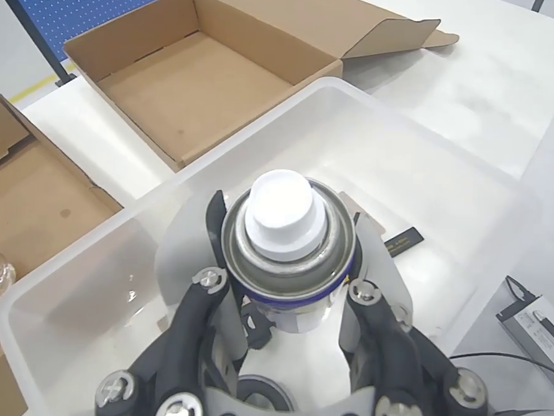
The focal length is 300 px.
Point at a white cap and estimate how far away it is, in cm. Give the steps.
Pixel: (285, 214)
Endpoints: (285, 169), (285, 261)
Size in pixels = 261 - 169 = 92 px
Real size ≈ 3.0 cm
Distance from the camera = focal length × real size / size in pixels = 300 × 3.0 / 92 = 9.8 cm
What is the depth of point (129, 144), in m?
0.372
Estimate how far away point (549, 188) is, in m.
1.134
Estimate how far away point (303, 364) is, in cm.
23.1
